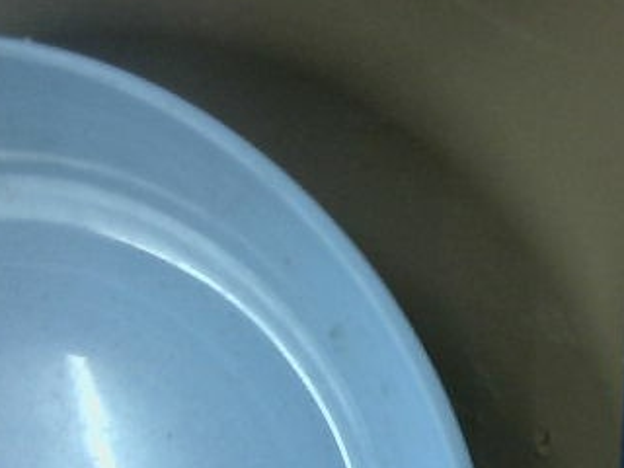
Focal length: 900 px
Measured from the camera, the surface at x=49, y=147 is 0.18m away.
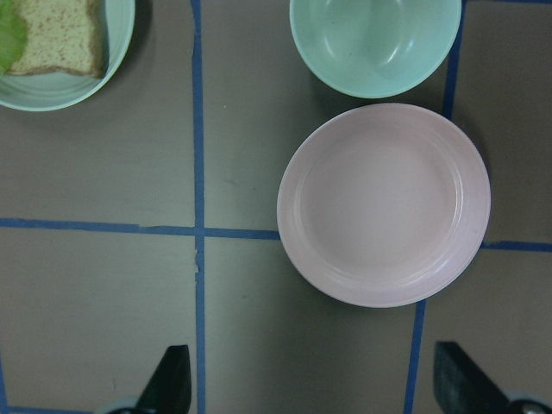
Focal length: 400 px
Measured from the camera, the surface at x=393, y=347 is 0.45m away.
